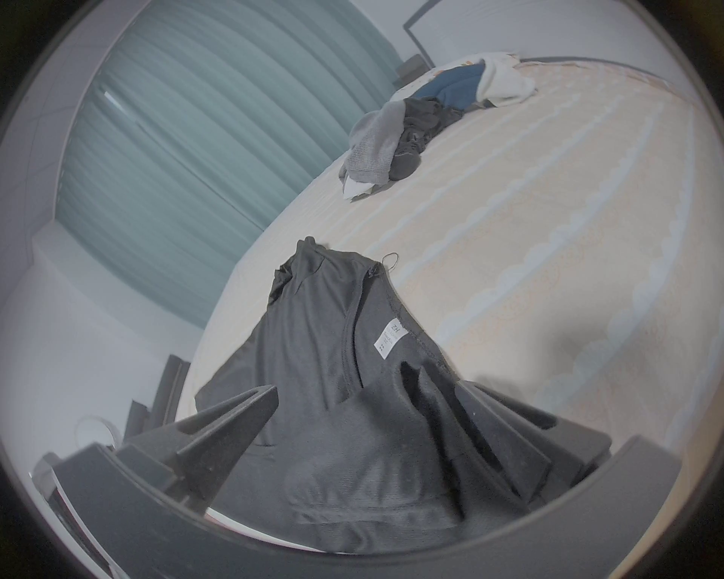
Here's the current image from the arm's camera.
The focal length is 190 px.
Prompt: I'm trying to tell which is farther from the camera, the spot at pixel x=368, y=382 or the spot at pixel x=389, y=303.
Response: the spot at pixel x=389, y=303

Prompt: the camera and the spot at pixel x=509, y=315 less than 8 centimetres apart?
Response: nope

Prompt: how far is it the spot at pixel x=509, y=315 to the spot at pixel x=194, y=301
A rough figure will do. Spell it out.
Response: two hundred sixty-seven centimetres

